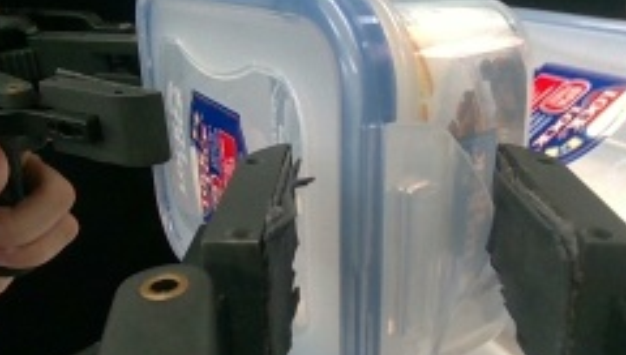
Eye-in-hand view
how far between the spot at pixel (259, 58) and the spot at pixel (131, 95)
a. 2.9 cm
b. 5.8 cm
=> b. 5.8 cm
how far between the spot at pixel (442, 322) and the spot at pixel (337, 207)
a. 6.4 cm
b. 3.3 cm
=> b. 3.3 cm
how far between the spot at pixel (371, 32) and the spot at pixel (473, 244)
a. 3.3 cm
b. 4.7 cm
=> b. 4.7 cm
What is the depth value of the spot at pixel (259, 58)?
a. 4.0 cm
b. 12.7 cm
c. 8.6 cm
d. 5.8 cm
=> b. 12.7 cm
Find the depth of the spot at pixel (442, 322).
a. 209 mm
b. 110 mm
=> b. 110 mm
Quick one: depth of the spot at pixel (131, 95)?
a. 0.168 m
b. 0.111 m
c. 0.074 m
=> a. 0.168 m
